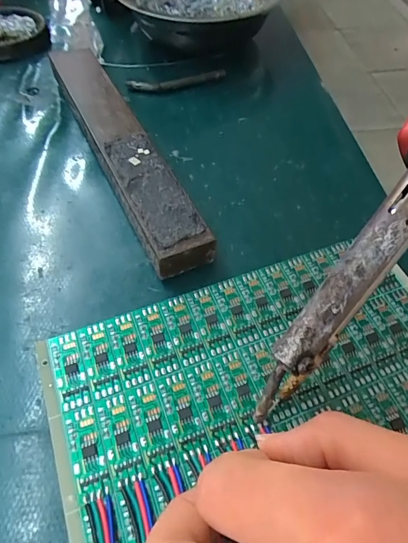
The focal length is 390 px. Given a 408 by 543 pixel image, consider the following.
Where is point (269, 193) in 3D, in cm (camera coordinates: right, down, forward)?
(3.6, -4.3, 21.9)

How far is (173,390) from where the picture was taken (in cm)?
15.4

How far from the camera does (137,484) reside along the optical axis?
0.443ft

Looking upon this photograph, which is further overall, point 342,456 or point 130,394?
point 130,394

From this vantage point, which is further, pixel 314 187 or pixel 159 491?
pixel 314 187

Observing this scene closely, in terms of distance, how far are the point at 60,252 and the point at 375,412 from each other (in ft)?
0.512

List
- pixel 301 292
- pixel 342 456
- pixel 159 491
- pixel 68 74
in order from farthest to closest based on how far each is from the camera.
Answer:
pixel 68 74
pixel 301 292
pixel 159 491
pixel 342 456

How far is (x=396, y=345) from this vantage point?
0.543 feet

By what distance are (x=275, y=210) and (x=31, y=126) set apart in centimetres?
16.6

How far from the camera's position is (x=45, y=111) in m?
0.263

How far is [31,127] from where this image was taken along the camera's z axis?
0.253m

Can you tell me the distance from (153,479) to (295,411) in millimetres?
57

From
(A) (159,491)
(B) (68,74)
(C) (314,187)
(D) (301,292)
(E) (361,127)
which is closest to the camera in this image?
(A) (159,491)

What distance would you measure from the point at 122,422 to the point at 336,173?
0.579 feet

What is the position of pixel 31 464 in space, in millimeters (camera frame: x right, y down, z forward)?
(-61, 69, 140)

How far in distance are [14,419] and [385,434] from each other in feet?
0.423

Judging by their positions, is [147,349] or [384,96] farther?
[384,96]

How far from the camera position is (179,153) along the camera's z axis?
0.777ft

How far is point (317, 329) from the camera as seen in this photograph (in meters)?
0.131

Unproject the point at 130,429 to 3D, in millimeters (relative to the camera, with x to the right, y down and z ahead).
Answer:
(-27, 58, 145)

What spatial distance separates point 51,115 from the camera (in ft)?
0.850

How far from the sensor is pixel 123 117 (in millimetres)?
227

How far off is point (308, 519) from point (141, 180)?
0.526ft
